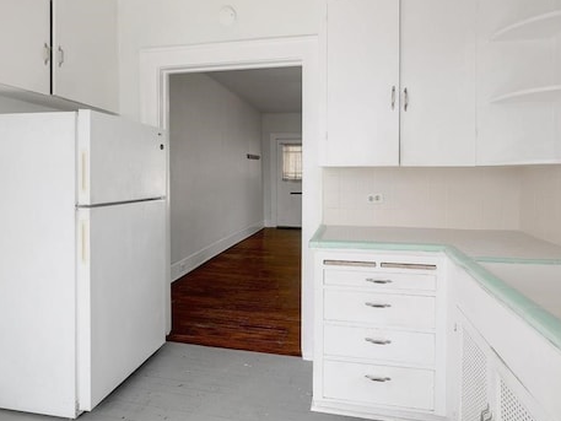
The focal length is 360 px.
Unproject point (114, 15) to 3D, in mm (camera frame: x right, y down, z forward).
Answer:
(-1195, -1414, 2601)

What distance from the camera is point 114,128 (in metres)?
1.95

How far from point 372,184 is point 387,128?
507mm

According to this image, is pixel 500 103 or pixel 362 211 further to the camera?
pixel 362 211

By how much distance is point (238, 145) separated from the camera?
6548 mm

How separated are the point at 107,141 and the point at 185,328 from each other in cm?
173

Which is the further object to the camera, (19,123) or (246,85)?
(246,85)

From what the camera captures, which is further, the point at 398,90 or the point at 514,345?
the point at 398,90

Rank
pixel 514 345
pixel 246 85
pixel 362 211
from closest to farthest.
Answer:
pixel 514 345 → pixel 362 211 → pixel 246 85

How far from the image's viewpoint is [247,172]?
717 centimetres

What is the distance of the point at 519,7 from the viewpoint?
171 cm

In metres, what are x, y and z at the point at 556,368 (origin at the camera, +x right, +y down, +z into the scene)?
(0.62, 0.36, 0.82)

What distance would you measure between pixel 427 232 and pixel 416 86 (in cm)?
84

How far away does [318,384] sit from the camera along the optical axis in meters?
1.88

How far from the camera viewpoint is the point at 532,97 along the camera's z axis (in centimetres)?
164

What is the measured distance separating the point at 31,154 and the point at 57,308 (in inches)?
30.4

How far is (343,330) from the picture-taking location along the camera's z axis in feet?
5.96

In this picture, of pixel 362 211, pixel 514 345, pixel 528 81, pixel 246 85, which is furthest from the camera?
pixel 246 85

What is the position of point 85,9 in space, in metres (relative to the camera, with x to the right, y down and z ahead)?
(-1.24, -1.28, 2.29)

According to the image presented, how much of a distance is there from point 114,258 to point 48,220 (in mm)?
373

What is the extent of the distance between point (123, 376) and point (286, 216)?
6.47 meters

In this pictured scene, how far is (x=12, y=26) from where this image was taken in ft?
5.96

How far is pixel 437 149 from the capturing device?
188 cm
